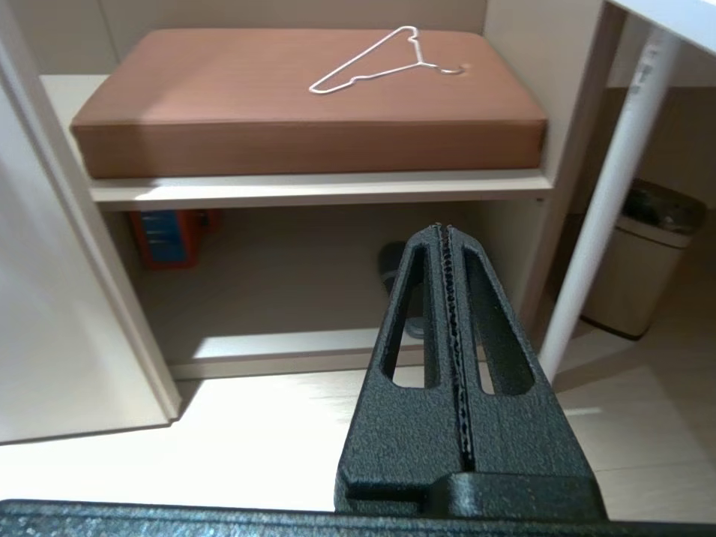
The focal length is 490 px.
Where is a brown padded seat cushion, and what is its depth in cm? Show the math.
Location: (250, 95)
Edge pixels: (85, 105), (531, 94)
Span in the image = √((531 − 85)² + (105 − 94)²) = 446 px
True span ≈ 67.4 cm
Distance = focal length × true span ÷ span in the image = 490 × 67.4 ÷ 446 = 74.0 cm
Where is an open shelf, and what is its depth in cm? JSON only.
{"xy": [318, 187], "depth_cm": 72.2}
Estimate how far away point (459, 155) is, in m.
0.75
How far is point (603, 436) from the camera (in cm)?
89.2
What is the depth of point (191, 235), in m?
1.08
